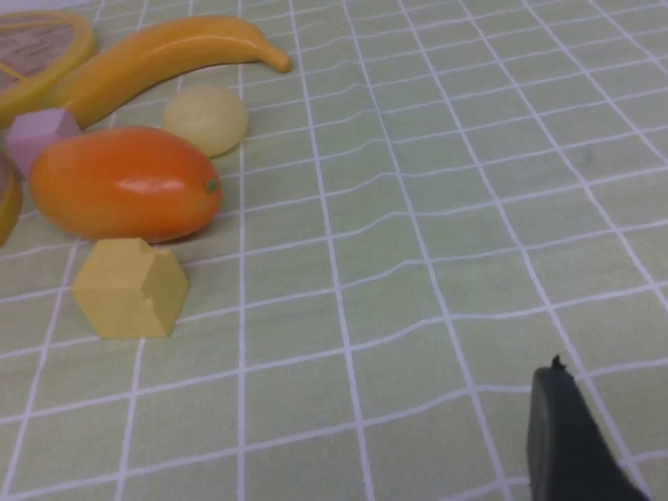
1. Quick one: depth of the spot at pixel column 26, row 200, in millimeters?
431
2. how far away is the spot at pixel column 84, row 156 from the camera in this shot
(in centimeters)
34.9
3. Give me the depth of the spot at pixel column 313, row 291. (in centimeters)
31.9
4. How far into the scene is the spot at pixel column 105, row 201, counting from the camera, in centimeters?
33.9
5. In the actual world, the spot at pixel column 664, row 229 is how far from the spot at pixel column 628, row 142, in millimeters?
78
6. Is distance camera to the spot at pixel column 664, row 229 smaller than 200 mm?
No
